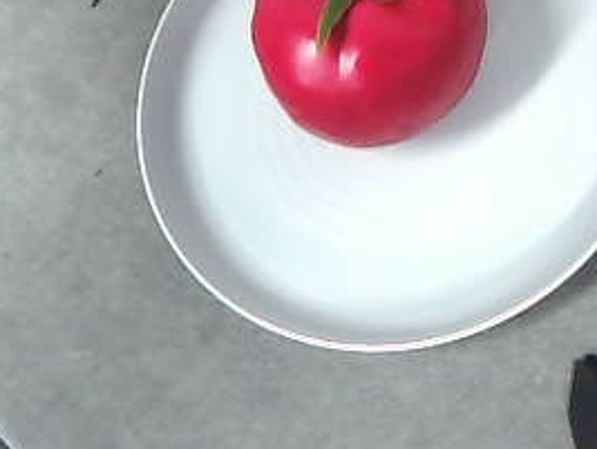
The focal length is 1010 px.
Along the camera's viewing axis, point (133, 144) is 15.6 inches out.
The camera is separated from point (173, 195) by 14.6 inches.
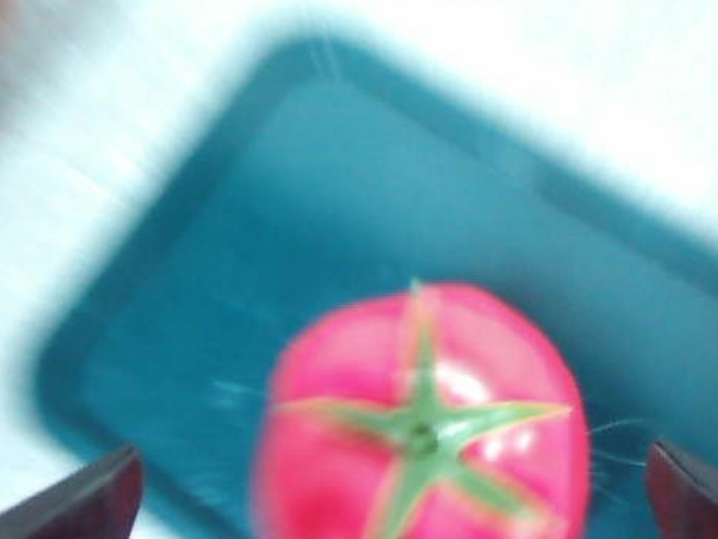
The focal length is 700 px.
Along the camera's viewing axis, point (673, 291) is 7.9 inches out.
The camera is separated from point (358, 54) by 9.2 inches.
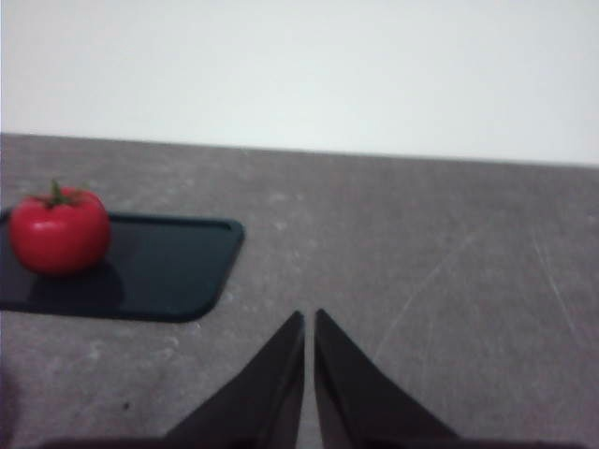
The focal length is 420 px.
Along the camera's viewing axis, point (449, 294) is 14.8 inches out.
The camera is separated from point (496, 333) by 13.1 inches.
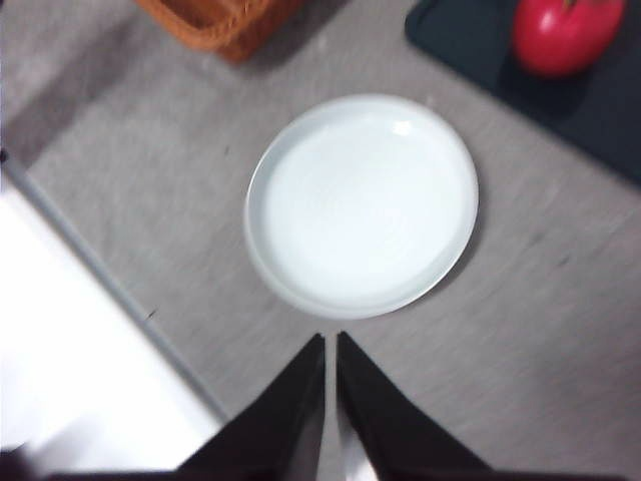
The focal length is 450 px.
Along the camera's viewing axis, point (143, 377) is 14.6 inches out.
The camera is separated from point (554, 48) by 13.2 inches.
